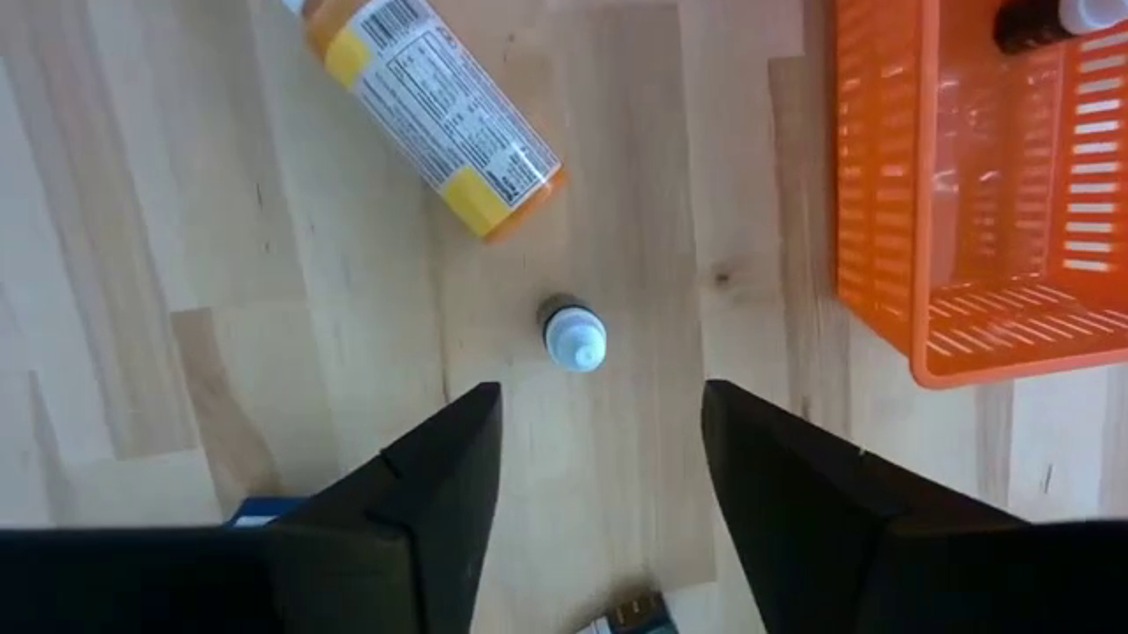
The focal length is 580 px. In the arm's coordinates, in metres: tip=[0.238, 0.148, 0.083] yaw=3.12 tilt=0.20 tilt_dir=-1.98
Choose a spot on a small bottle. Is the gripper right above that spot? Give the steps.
Small bottle: pixel (385, 44)
Spot straight below the gripper: (582, 341)
Gap right in the picture ≈ -0.052 m
Gap up in the picture ≈ 0.079 m
Picture right, in the arm's axes = (cos(yaw), sin(yaw)) = (cos(3.12), sin(3.12)) = (-1.000, 0.022)
Picture up, in the arm's axes = (-sin(yaw), cos(yaw)) = (-0.022, -1.000)
Move = gap right × picture right + gap up × picture up = -0.052 × (-1.000, 0.022) + 0.079 × (-0.022, -1.000) = (0.050, -0.080) m
Goal = tip + move = (0.238, 0.148) + (0.050, -0.080) = (0.288, 0.068) m
Distance to move = √(0.050² + (-0.080)²) = 0.094 m
Lined up (within 0.02 m)? 0.094 ≥ 0.02, so no
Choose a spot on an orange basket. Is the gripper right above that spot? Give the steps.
Orange basket: pixel (984, 132)
Spot straight below the gripper: (582, 341)
Gap right in the picture ≈ 0.152 m
Gap up in the picture ≈ 0.066 m
Picture right, in the arm's axes = (cos(yaw), sin(yaw)) = (cos(3.12), sin(3.12)) = (-1.000, 0.022)
Picture up, in the arm's axes = (-sin(yaw), cos(yaw)) = (-0.022, -1.000)
Move = gap right × picture right + gap up × picture up = 0.152 × (-1.000, 0.022) + 0.066 × (-0.022, -1.000) = (-0.153, -0.063) m
Goal = tip + move = (0.238, 0.148) + (-0.153, -0.063) = (0.085, 0.085) m
Distance to move = √((-0.153)² + (-0.063)²) = 0.165 m
Lined up (within 0.02 m)? 0.165 ≥ 0.02, so no
